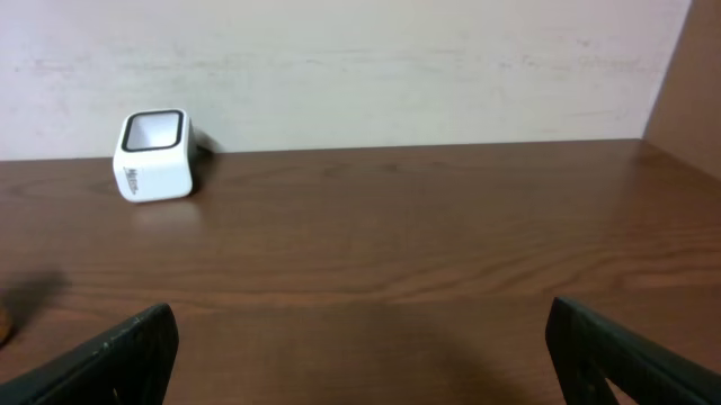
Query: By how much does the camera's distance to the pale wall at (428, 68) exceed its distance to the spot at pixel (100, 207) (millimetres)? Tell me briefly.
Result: Around 99 millimetres deeper.
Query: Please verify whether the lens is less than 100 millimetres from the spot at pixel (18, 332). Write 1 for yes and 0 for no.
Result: 0
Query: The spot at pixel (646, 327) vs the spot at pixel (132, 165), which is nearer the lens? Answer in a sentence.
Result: The spot at pixel (646, 327) is closer.
